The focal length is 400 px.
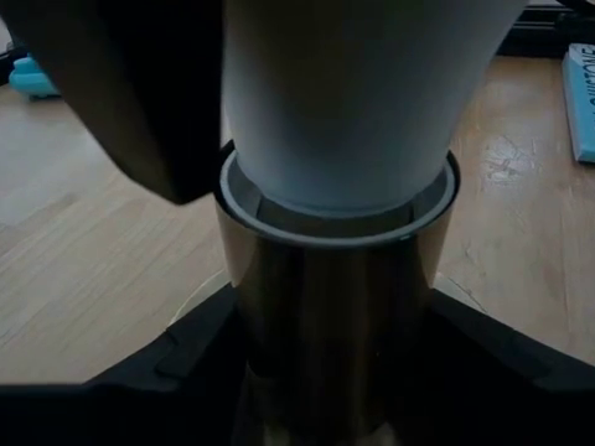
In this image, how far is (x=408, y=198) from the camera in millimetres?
62

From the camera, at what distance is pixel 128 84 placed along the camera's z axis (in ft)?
0.12

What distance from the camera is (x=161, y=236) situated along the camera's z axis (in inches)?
6.61

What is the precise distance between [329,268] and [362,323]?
15 millimetres

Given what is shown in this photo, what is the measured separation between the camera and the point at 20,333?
0.13 metres

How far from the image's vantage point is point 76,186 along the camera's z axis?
0.20 m

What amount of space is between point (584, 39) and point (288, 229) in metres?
0.30

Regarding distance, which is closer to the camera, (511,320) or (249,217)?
(249,217)

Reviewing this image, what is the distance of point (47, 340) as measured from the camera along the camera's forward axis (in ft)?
0.43

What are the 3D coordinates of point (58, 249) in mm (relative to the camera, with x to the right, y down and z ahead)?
(-101, 11, 166)

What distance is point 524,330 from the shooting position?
12.1 centimetres

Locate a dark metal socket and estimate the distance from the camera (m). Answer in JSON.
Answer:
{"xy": [329, 297], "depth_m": 0.064}

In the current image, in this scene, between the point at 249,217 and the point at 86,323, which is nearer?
the point at 249,217

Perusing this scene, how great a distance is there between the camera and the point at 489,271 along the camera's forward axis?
139 millimetres

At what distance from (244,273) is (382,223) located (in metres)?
0.03

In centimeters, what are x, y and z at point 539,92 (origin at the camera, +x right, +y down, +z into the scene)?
(14.5, -7.9, 24.3)

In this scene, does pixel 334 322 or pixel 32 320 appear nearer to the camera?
pixel 334 322

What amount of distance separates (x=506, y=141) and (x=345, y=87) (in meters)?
0.19
